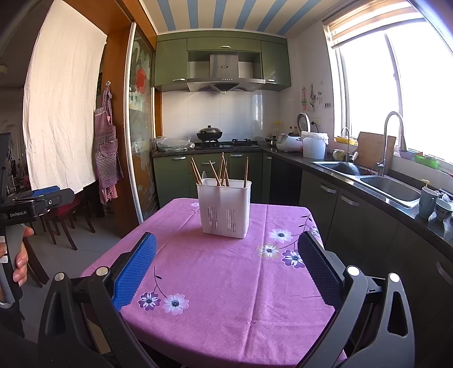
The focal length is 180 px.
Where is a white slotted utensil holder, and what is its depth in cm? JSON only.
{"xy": [224, 207], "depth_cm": 46.0}
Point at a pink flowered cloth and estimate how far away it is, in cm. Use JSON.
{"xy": [221, 272], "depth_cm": 36.0}
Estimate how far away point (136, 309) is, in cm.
24.2
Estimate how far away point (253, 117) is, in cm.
235.2
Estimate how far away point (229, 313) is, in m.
0.254
